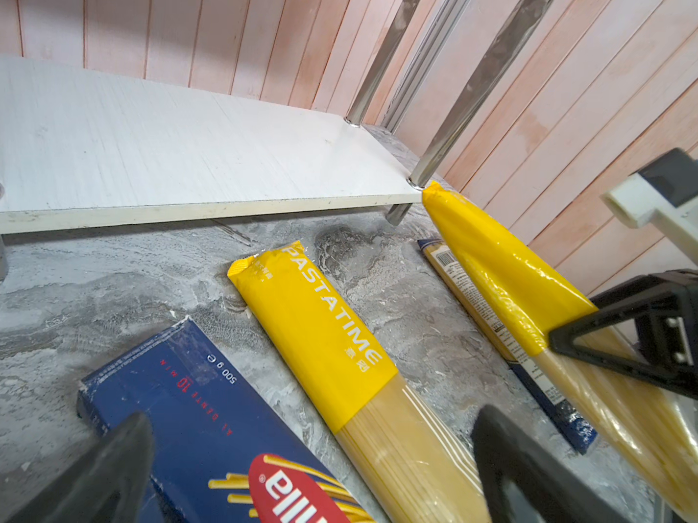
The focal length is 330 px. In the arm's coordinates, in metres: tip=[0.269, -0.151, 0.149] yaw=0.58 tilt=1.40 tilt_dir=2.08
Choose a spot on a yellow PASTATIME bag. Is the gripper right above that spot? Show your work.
Yellow PASTATIME bag: at (332, 352)
Where the gripper would land: below the image
Gap right in the image ~ 0.064 m
Gap up in the image ~ 0.111 m
Image right, in the arm's axes = (cos(yaw), sin(yaw)) = (cos(0.58), sin(0.58)) = (0.836, 0.548)
Image up, in the arm's axes = (-sin(yaw), cos(yaw)) = (-0.548, 0.836)
Move = gap right * image right + gap up * image up = 0.064 * (0.836, 0.548) + 0.111 * (-0.548, 0.836) = (-0.007, 0.128) m
Target = tip + move = (0.269, -0.151) + (-0.007, 0.128) = (0.262, -0.023) m
Distance to move = sqrt((-0.007)**2 + 0.128**2) = 0.128 m
Lined up (within 0.02 m)? 0.128 >= 0.02, so no
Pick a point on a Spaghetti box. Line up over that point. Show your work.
Spaghetti box: at (234, 468)
Where the gripper would land: below the image
Gap right in the image ~ -0.001 m
Gap up in the image ~ 0.024 m
Image right, in the arm's axes = (cos(yaw), sin(yaw)) = (cos(0.58), sin(0.58)) = (0.836, 0.548)
Image up, in the arm's axes = (-sin(yaw), cos(yaw)) = (-0.548, 0.836)
Move = gap right * image right + gap up * image up = -0.001 * (0.836, 0.548) + 0.024 * (-0.548, 0.836) = (-0.014, 0.020) m
Target = tip + move = (0.269, -0.151) + (-0.014, 0.020) = (0.255, -0.131) m
Distance to move = sqrt((-0.014)**2 + 0.020**2) = 0.024 m
Lined up before the move (within 0.02 m)? 0.024 >= 0.02, so no
